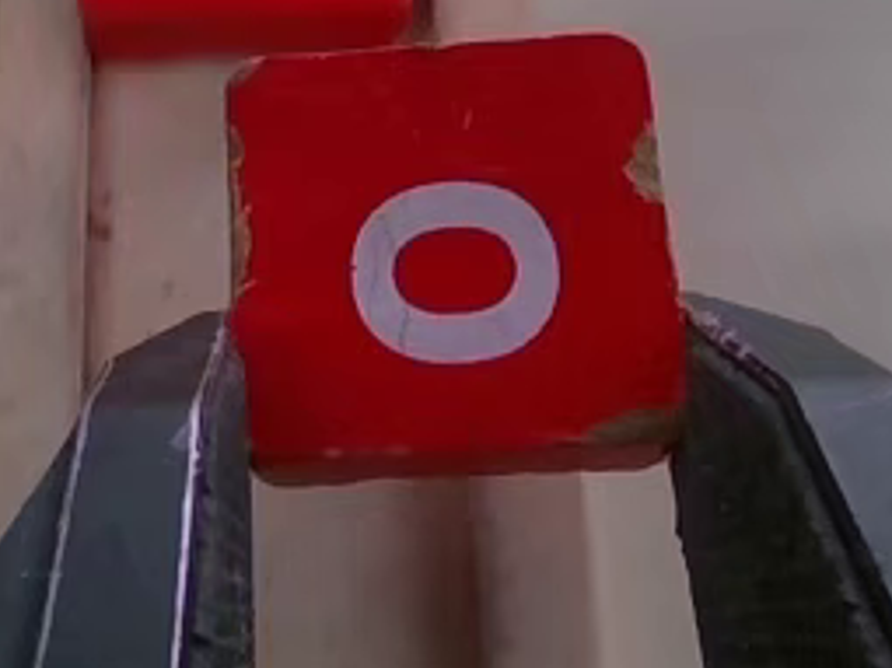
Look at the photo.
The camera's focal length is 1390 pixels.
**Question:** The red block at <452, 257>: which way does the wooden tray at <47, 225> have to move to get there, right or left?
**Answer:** right

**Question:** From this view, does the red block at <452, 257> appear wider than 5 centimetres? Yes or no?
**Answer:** no

